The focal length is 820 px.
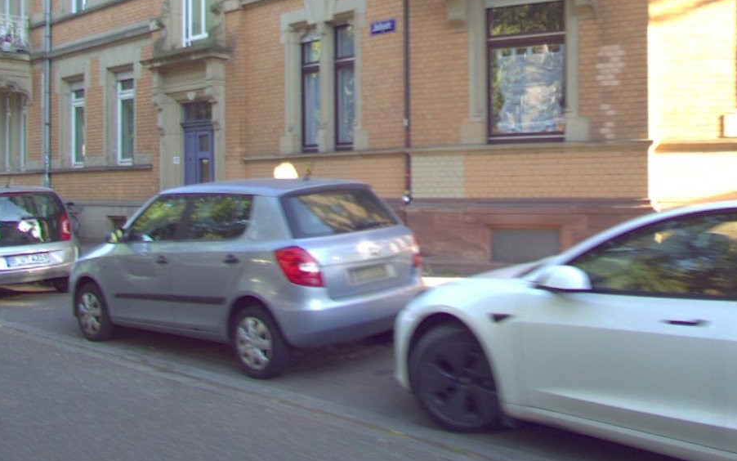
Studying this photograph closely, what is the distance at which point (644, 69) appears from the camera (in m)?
10.2

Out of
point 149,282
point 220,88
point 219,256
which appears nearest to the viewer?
point 219,256

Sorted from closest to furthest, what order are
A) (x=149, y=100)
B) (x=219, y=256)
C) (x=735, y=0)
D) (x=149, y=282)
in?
1. (x=219, y=256)
2. (x=149, y=282)
3. (x=735, y=0)
4. (x=149, y=100)

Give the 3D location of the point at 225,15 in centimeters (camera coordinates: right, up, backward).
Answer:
(-263, 389, -1506)

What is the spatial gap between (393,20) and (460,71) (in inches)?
60.1

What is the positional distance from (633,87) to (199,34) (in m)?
10.3

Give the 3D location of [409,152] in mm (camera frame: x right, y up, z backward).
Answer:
(614, 1127, -11928)

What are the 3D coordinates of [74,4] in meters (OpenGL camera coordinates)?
(-7.23, 5.44, -20.24)

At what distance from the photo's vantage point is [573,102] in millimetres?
10702

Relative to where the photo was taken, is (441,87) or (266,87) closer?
(441,87)

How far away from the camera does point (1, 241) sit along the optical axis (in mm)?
10536

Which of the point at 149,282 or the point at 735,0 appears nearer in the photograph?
the point at 149,282

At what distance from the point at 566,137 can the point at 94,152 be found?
1207 cm

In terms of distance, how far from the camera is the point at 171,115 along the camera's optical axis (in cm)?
1648

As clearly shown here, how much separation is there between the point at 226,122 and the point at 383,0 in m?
4.30

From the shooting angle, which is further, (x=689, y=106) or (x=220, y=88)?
(x=220, y=88)

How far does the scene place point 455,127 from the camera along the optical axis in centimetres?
1158

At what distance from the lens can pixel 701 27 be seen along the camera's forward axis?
10159mm

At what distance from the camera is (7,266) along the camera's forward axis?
10.6 meters

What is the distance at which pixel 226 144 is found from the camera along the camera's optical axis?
1520 centimetres

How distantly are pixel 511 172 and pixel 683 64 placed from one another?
2648 mm

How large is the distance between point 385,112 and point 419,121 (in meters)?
0.79

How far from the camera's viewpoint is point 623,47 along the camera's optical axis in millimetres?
10332
